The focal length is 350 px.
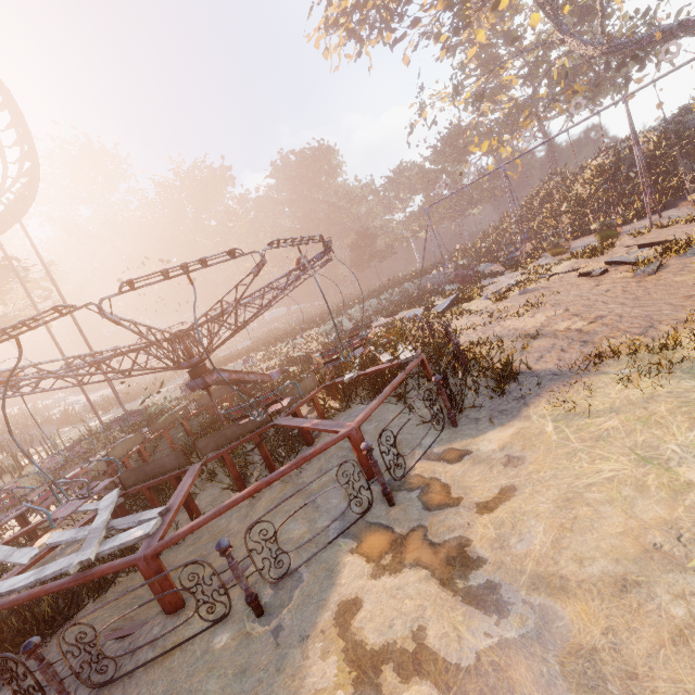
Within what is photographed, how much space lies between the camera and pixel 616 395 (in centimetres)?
470

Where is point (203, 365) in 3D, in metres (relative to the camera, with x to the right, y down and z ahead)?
(-4.09, 0.51, 9.88)

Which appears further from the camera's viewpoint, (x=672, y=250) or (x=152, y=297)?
(x=152, y=297)

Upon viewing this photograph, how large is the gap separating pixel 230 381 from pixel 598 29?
32.2 meters

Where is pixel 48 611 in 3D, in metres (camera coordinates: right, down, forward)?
(-4.77, 4.22, 5.54)

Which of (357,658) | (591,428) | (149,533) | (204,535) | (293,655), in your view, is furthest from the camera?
(204,535)

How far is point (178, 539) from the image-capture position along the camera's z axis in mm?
4465

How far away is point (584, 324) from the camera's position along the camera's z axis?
7.48m

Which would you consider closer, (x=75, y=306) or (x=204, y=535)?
(x=75, y=306)

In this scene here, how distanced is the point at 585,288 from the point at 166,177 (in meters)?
82.3

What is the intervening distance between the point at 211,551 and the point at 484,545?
4872mm

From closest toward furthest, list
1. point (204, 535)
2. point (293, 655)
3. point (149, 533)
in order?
point (293, 655) → point (149, 533) → point (204, 535)

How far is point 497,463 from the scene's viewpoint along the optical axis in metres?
4.68

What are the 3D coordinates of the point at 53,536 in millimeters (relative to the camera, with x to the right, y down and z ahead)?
(-5121, 3304, 6059)

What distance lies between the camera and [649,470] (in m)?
3.47

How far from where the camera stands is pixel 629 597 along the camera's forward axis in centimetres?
254

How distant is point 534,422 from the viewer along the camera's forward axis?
200 inches

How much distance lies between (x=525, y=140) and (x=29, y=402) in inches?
2383

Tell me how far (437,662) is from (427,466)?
2672 mm

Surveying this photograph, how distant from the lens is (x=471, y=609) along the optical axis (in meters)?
3.03

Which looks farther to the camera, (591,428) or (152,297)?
(152,297)

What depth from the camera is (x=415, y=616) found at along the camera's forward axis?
10.4 feet

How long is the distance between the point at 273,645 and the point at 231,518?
12.6 ft
